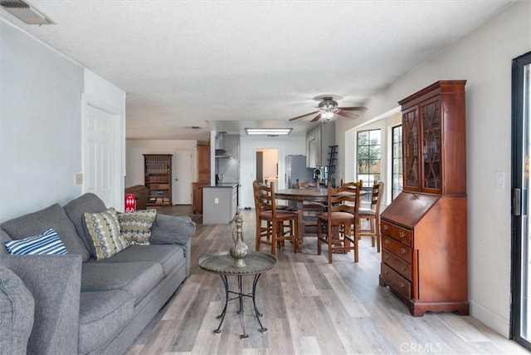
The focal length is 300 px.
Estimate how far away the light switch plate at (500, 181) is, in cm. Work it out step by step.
Endpoints: (502, 171), (502, 188)
Real size ~ 12.2 cm
Apparent size = 188 - 171 = 17 px
Depth = focal length * real size / apparent size = 300 * 12.2 / 17 = 215.3 cm
